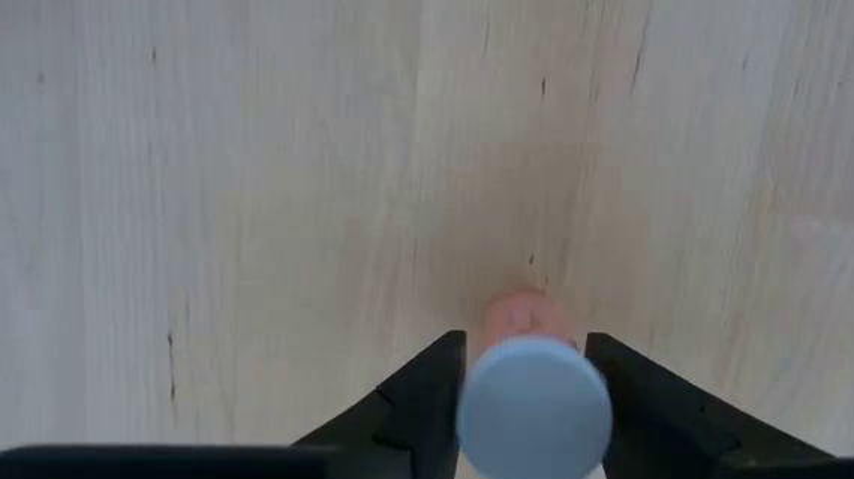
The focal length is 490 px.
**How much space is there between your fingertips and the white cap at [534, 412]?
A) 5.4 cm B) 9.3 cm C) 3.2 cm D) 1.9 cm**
C) 3.2 cm

